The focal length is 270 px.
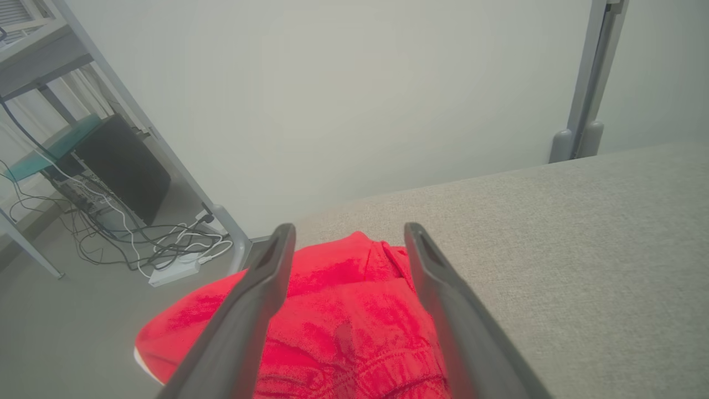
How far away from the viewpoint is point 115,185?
1.182m

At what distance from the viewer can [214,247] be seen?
3.493 ft

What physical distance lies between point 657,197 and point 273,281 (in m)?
0.416

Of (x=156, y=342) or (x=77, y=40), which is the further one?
(x=77, y=40)

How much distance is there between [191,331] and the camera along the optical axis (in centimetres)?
16.2

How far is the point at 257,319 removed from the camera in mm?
69

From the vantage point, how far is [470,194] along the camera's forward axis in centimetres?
38.8

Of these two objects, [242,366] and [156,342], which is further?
[156,342]

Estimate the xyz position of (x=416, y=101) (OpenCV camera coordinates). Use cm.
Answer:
(13.5, -20.6, 60.9)

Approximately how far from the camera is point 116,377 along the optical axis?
0.752 meters

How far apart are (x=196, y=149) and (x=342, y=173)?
1.241 ft

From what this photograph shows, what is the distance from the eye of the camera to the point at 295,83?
1.928ft

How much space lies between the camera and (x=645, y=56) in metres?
0.539

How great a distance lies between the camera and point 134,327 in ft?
2.848

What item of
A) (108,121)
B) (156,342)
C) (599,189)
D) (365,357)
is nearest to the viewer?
(365,357)

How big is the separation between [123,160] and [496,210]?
5.378ft

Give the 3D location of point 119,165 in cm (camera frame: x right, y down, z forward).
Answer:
(-111.8, -13.2, 125.5)

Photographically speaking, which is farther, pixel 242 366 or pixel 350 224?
pixel 350 224

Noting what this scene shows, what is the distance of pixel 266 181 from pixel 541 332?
0.688m

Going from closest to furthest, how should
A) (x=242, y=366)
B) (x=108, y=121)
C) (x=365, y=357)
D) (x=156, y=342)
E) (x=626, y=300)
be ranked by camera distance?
1. (x=242, y=366)
2. (x=365, y=357)
3. (x=156, y=342)
4. (x=626, y=300)
5. (x=108, y=121)

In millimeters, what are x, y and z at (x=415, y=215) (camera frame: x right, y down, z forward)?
(83, 31, 379)

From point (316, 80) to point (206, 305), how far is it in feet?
1.693

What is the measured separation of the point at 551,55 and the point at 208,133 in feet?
2.570
